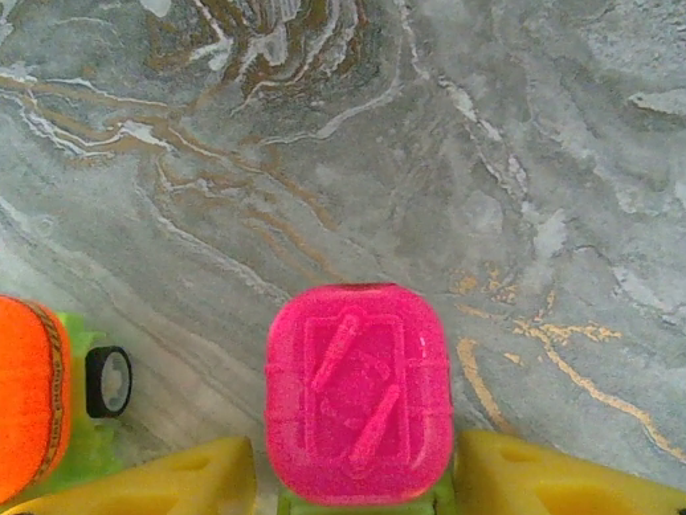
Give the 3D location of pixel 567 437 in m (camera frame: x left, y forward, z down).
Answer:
(-0.042, 0.095, 0.034)

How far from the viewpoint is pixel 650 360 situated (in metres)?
0.096

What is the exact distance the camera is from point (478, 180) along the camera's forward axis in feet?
0.336

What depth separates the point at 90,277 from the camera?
104mm

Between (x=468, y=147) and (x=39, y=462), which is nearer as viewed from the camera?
(x=39, y=462)

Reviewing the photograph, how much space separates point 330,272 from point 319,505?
4.6cm

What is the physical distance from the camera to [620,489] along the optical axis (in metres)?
0.068

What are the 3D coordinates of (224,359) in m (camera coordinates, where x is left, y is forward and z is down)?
(0.023, 0.100, 0.020)

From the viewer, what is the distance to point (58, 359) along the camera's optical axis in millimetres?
77

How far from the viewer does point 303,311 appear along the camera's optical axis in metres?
0.070

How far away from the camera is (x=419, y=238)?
0.333 feet

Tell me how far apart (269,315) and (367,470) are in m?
0.043

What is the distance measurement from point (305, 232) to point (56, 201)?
0.052 metres

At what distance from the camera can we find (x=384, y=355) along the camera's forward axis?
6.8 centimetres

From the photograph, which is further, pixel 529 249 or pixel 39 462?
pixel 529 249

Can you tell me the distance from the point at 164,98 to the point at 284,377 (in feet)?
0.230

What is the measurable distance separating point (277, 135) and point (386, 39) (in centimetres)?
3.1

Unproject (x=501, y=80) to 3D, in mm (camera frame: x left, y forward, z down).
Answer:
(-32, 105, -36)

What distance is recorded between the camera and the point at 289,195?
0.104 metres

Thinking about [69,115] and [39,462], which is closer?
[39,462]

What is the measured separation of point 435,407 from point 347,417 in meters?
0.011
